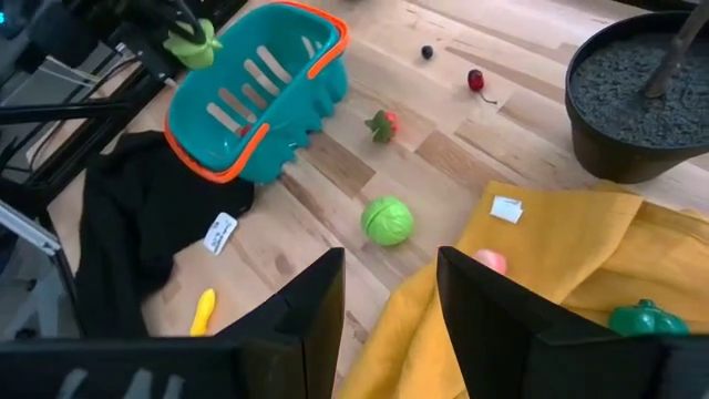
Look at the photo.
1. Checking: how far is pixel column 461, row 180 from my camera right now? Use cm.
38.5 cm
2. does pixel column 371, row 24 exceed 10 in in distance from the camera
yes
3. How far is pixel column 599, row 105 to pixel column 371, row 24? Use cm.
34.5 cm
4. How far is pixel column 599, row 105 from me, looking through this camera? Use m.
0.281 m
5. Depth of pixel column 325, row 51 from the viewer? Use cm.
38.9 cm
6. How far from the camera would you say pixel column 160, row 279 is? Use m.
0.464 m
